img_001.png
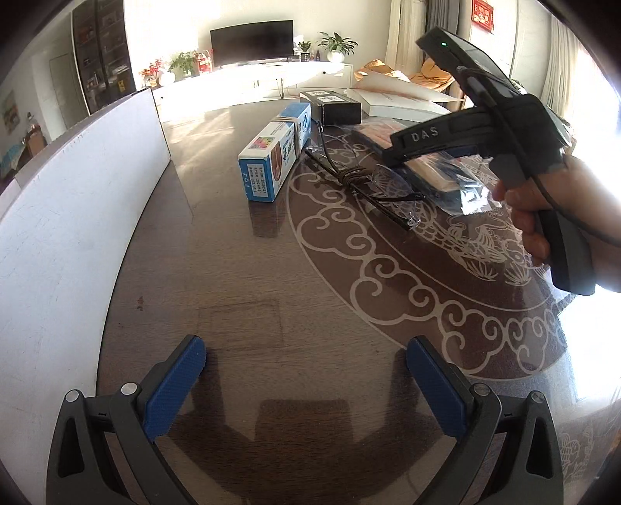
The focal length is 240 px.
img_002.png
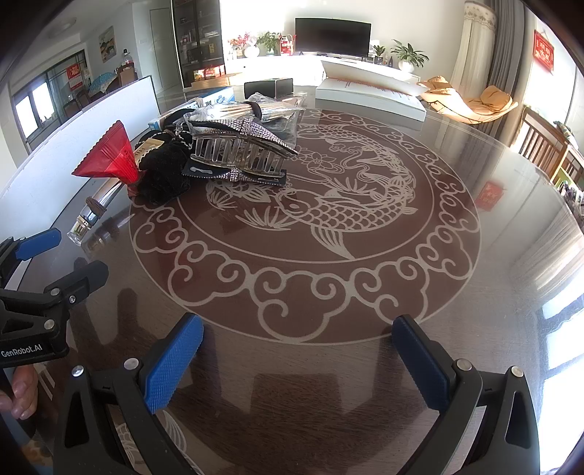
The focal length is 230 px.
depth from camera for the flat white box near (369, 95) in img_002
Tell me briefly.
30.6 centimetres.
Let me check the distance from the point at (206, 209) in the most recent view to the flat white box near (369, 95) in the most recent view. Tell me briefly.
Estimated: 33.8 centimetres.
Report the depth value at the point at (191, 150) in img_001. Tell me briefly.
It's about 24.7 centimetres away.
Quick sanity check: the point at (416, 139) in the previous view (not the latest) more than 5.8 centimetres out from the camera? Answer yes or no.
Yes
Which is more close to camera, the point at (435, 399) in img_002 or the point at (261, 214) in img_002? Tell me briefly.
The point at (435, 399) in img_002.
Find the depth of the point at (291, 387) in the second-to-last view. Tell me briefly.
I'd estimate 10.0 centimetres.
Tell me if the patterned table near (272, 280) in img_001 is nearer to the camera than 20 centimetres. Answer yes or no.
Yes
